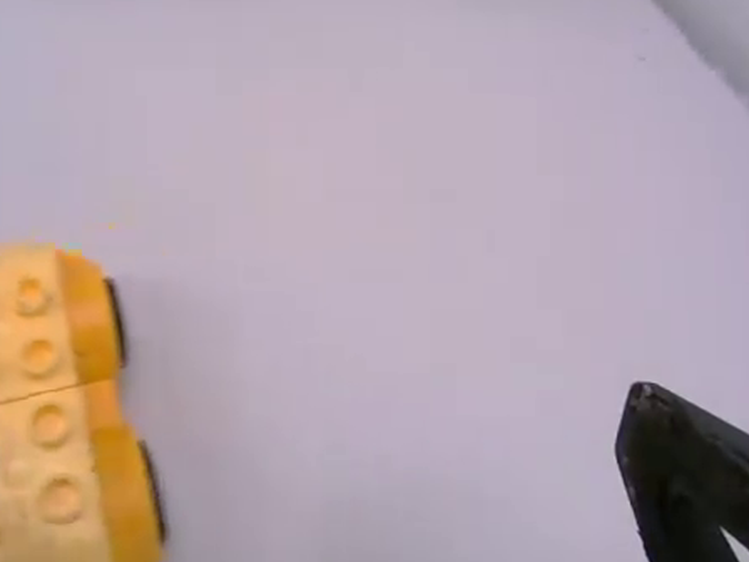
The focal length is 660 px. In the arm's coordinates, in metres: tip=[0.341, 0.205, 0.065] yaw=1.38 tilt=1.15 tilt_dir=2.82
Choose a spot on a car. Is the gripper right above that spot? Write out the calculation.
Car: pixel (17, 352)
Going straight down, the gripper lands at: (198, 550)
Error right in the picture ≈ -0.051 m
Error up in the picture ≈ 0.032 m
Picture right, in the arm's axes = (cos(yaw), sin(yaw)) = (cos(1.38), sin(1.38)) = (0.190, 0.982)
Picture up, in the arm's axes = (-sin(yaw), cos(yaw)) = (-0.982, 0.190)
Move = error right × picture right + error up × picture up = -0.051 × (0.190, 0.982) + 0.032 × (-0.982, 0.190) = (-0.041, -0.044) m
New position = tip + move = (0.341, 0.205) + (-0.041, -0.044) = (0.300, 0.161) m
Distance to move = √((-0.041)² + (-0.044)²) = 0.060 m
Lined up (within 0.02 m)? 0.060 ≥ 0.02, so no
